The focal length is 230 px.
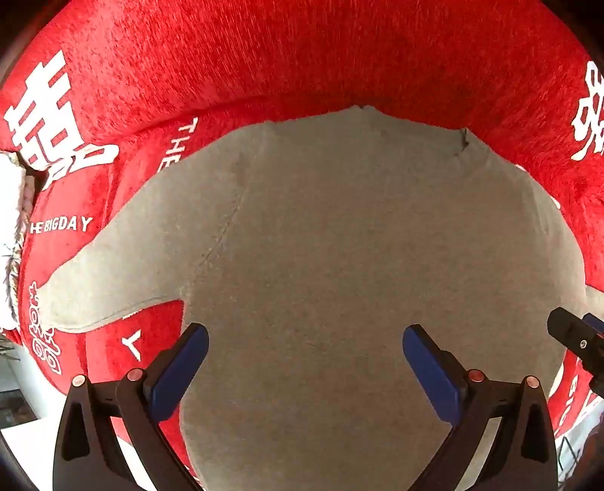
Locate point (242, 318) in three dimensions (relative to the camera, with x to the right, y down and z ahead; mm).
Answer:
(-50, 51, 186)

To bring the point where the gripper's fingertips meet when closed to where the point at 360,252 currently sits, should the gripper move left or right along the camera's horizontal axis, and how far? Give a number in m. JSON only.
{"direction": "right", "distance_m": 0.048}

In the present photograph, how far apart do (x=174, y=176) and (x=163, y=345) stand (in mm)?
188

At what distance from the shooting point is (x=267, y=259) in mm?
199

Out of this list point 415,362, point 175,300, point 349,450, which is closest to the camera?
point 415,362

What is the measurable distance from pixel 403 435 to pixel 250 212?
25.2 centimetres

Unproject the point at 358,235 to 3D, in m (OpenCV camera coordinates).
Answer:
(0.047, -0.019, 0.194)

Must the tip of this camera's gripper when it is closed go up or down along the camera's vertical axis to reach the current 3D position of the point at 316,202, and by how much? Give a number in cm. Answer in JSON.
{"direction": "up", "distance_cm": 8.5}

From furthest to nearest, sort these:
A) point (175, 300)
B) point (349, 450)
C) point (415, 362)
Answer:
point (175, 300)
point (349, 450)
point (415, 362)

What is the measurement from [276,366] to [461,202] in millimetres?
248

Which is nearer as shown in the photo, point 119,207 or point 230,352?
point 230,352

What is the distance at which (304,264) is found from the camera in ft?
0.636

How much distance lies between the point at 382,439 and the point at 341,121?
33.2 cm

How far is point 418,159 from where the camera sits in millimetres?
225

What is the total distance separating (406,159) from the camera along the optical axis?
223 mm

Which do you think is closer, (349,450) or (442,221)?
(349,450)

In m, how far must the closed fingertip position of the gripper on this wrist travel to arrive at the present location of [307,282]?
0.061

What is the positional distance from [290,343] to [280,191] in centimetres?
13.9

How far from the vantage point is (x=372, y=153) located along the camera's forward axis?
0.736 ft

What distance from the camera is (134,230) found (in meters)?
0.218

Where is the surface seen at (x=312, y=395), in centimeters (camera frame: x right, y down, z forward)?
(0.7, 10.9, 16.0)

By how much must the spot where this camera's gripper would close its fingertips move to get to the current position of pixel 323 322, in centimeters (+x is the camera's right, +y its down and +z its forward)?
(1.7, 1.7, 4.9)

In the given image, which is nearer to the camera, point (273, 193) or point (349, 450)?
point (349, 450)

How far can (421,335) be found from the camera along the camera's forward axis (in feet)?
0.299

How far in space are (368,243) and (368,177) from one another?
0.231 feet

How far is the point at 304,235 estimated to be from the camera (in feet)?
0.659

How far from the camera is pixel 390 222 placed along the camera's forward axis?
0.645ft
